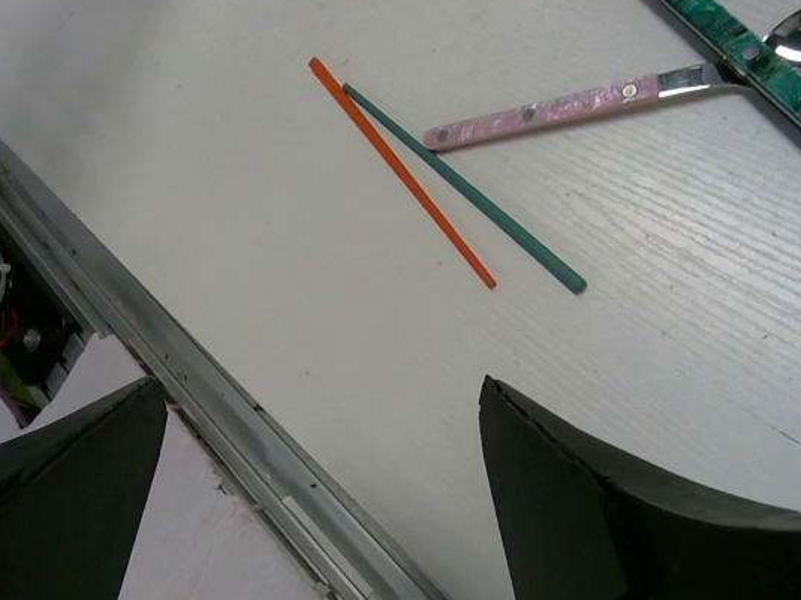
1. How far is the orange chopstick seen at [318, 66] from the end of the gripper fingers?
~0.282 m
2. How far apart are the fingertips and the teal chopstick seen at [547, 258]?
~0.179 m
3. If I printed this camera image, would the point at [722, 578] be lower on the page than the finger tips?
yes
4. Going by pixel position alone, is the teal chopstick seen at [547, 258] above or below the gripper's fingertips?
above
